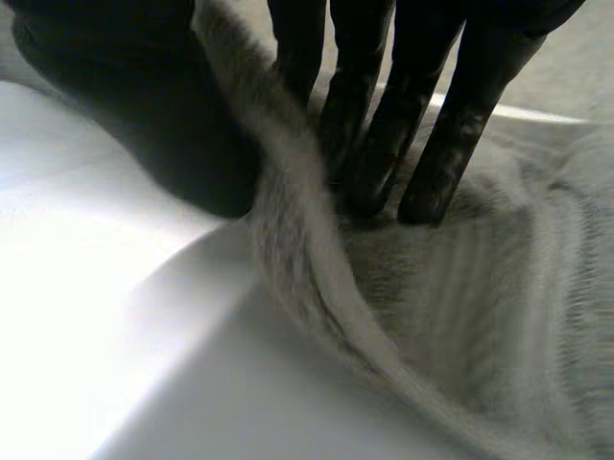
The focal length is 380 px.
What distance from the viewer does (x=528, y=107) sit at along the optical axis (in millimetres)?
578

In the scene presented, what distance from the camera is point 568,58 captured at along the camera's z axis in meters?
0.536

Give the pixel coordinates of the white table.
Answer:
[144, 336]

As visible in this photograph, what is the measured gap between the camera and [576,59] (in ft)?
1.748

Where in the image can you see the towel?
(481, 317)

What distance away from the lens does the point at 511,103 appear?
1.919 feet

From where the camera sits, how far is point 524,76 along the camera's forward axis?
564 mm

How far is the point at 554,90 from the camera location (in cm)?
55.7

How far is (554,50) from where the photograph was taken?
1.767 ft
